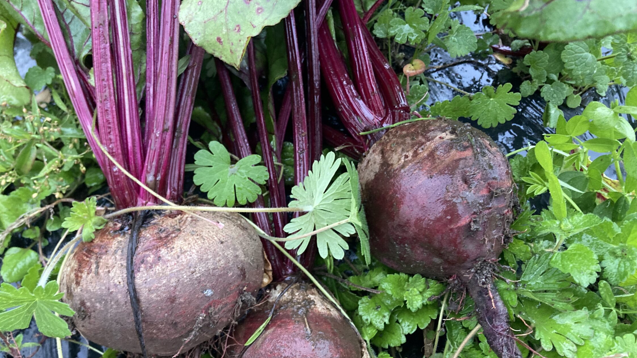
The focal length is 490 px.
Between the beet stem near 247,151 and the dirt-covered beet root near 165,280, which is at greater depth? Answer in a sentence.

Comparing the dirt-covered beet root near 165,280 and the beet stem near 247,151, the more distant object is the beet stem.

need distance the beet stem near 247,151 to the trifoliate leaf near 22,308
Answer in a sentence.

Taking depth into account, the beet stem near 247,151 and the trifoliate leaf near 22,308 are 12.6 centimeters apart.

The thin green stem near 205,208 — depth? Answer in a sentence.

The distance between the lens and the thin green stem near 205,208 is 21.1 centimeters.

